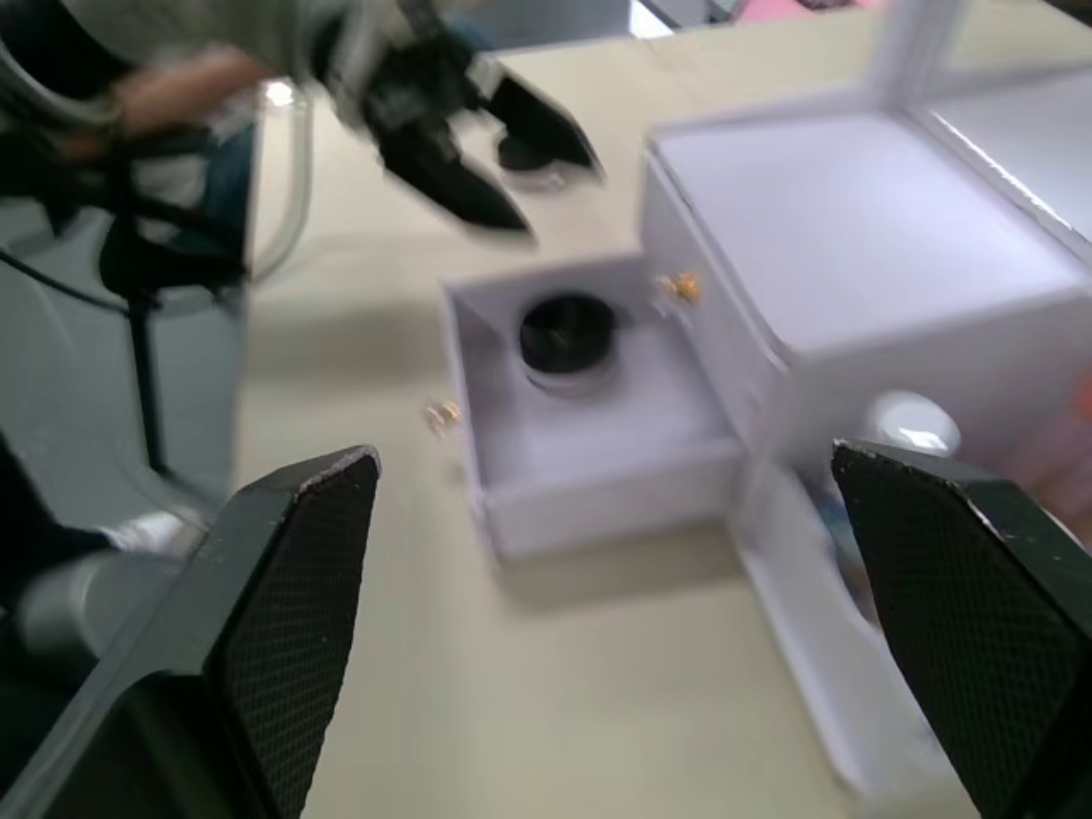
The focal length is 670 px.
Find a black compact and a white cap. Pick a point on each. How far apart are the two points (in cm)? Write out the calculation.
Black compact: pixel (567, 333), depth ≈ 34.9 cm
White cap: pixel (905, 418), depth ≈ 20.9 cm
Offset in the image plane ≈ 11.0 cm
Depth offset = 34.9 - 20.9 = 14.0 cm
Total distance = sqrt(offset in the image plane^2 + depth offset^2) = sqrt(11.0^2 + 14.0^2) = 17.8 cm
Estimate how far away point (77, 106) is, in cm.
35.7
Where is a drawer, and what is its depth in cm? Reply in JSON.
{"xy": [741, 367], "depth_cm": 25.5}
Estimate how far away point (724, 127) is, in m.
0.330
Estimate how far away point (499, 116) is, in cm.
35.4
